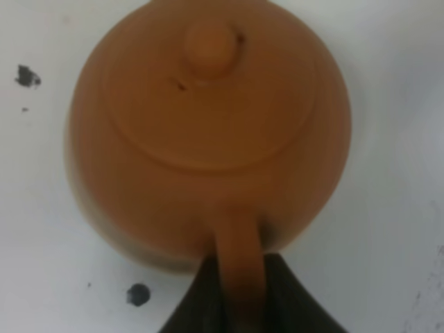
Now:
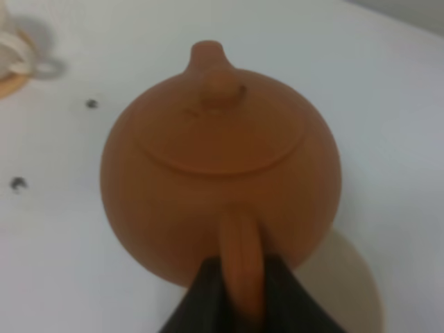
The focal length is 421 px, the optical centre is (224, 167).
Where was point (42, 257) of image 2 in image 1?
out of view
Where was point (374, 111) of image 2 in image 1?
out of view
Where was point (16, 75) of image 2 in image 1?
out of view
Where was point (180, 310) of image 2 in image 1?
on the gripper
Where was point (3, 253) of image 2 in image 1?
out of view
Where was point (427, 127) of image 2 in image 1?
out of view
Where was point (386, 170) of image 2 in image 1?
out of view
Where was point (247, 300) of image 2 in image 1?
moved
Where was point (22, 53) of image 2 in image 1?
out of view
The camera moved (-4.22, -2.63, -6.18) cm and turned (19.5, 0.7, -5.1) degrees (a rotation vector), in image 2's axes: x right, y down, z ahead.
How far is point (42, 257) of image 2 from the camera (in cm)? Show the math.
Match in image 1: out of view, so can't triangulate
Depth: about 23.5 cm
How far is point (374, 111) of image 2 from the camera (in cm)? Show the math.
Match in image 1: out of view, so can't triangulate
Depth: about 31.4 cm
